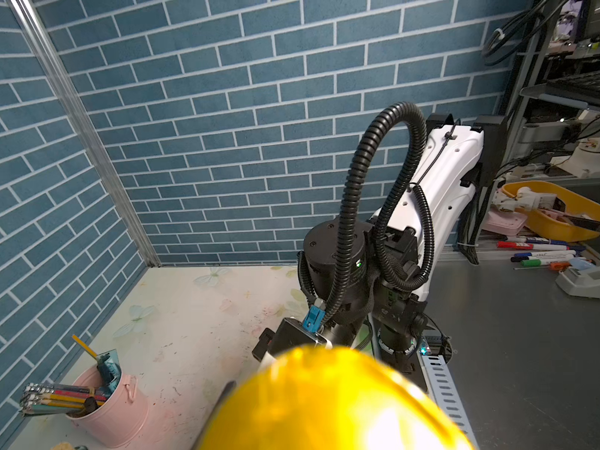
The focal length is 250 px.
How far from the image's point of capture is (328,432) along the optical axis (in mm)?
58

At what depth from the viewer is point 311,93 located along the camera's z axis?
1.954 ft

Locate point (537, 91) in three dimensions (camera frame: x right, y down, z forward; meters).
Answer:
(0.439, -0.231, 0.527)

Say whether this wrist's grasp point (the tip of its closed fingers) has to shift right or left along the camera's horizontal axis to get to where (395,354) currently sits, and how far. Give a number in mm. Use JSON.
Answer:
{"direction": "right", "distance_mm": 197}

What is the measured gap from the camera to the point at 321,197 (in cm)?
72.1

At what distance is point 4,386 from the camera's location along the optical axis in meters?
0.44

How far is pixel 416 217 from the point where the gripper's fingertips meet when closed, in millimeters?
284

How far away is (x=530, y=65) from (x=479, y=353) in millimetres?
525

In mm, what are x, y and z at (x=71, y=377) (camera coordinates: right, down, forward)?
(-535, 333, 522)

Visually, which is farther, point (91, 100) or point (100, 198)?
point (100, 198)

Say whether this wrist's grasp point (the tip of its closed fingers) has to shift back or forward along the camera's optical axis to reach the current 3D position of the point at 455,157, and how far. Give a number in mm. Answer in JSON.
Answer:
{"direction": "forward", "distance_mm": 269}

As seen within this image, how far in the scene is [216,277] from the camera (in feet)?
2.52

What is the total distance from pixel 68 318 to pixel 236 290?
426 mm

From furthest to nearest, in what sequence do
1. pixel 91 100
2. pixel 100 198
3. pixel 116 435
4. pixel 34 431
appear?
pixel 100 198 → pixel 91 100 → pixel 34 431 → pixel 116 435

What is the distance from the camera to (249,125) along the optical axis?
0.63 meters

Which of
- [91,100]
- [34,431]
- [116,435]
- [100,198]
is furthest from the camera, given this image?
[100,198]

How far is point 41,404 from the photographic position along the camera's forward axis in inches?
12.37

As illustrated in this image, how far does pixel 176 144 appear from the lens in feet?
2.20

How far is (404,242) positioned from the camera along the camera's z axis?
29.8 centimetres

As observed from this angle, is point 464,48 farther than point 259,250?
No

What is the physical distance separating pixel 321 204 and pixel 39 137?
708mm

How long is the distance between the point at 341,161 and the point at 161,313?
62.8 cm

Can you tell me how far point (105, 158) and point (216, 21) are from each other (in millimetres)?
471

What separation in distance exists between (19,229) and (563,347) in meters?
1.14

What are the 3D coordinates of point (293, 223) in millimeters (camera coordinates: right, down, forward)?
(-25, -1, 769)

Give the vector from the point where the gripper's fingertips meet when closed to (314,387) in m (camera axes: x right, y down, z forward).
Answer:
(0.012, -0.015, -0.024)

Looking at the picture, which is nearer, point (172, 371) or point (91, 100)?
point (172, 371)
